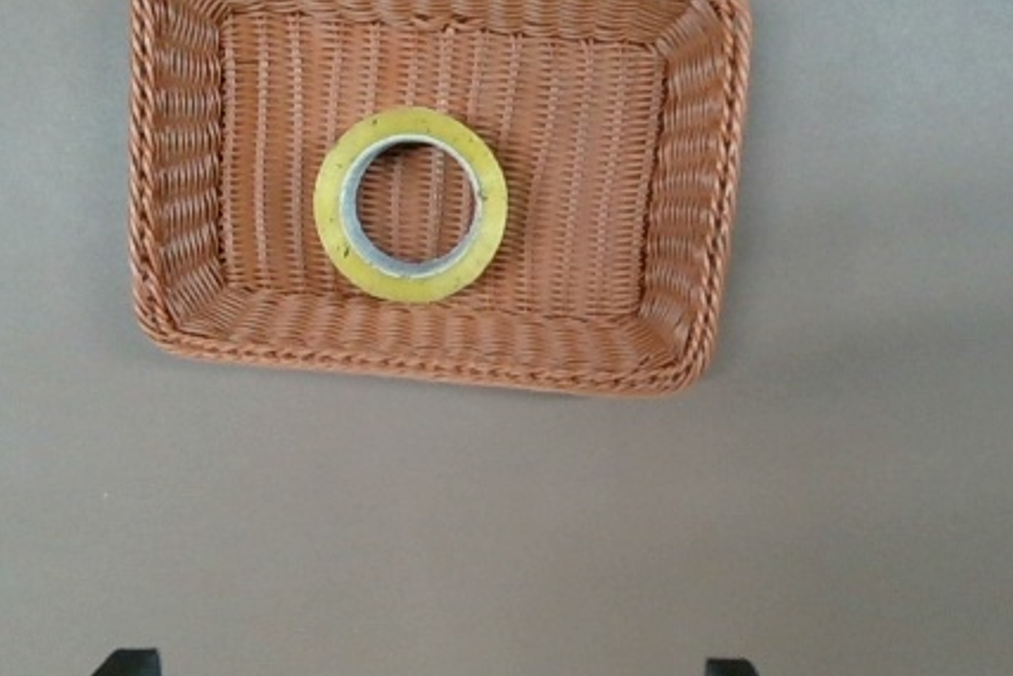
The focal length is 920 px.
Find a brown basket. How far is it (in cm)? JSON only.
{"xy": [596, 67], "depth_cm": 56.9}
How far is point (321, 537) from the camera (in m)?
0.634
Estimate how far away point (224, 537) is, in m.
0.633
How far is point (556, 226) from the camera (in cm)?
58.9
